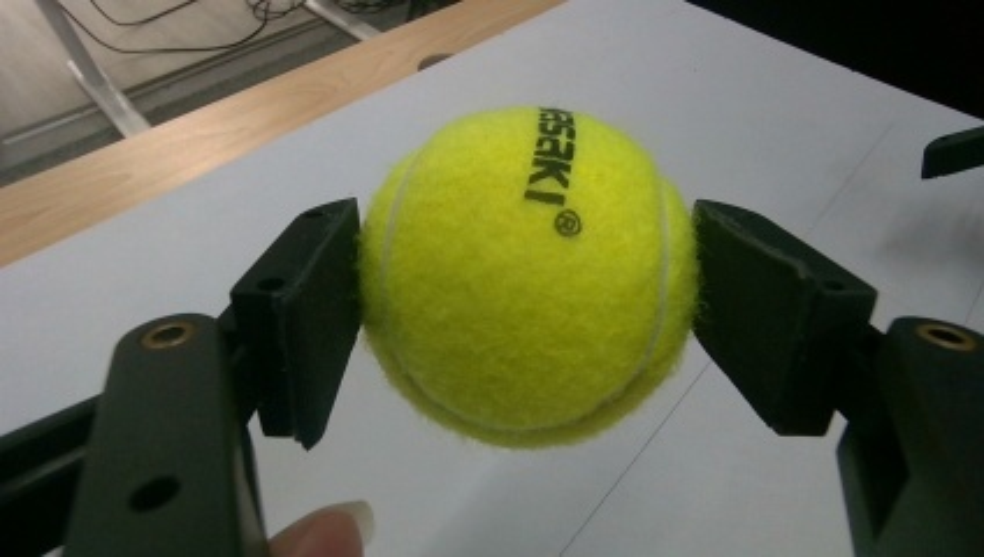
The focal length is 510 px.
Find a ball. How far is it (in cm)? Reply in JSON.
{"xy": [527, 272], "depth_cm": 8.6}
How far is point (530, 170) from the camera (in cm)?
8.9
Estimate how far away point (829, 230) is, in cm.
32.4
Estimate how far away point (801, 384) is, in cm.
8.1
